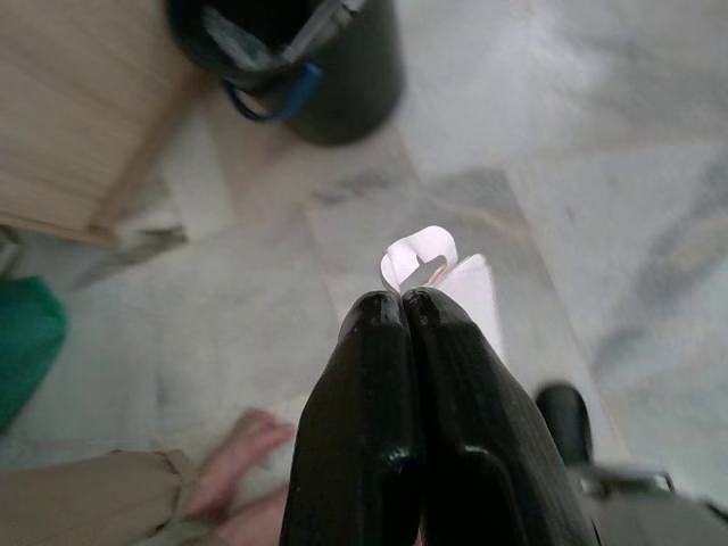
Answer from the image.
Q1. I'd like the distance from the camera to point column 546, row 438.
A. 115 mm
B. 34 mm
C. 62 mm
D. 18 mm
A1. C

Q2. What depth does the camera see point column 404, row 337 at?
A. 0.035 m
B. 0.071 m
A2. B

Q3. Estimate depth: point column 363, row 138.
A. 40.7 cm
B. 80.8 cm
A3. B

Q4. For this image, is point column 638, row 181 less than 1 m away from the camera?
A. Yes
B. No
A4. A

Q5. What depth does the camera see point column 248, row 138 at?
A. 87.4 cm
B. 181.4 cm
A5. A

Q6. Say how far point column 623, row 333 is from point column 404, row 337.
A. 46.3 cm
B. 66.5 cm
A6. B

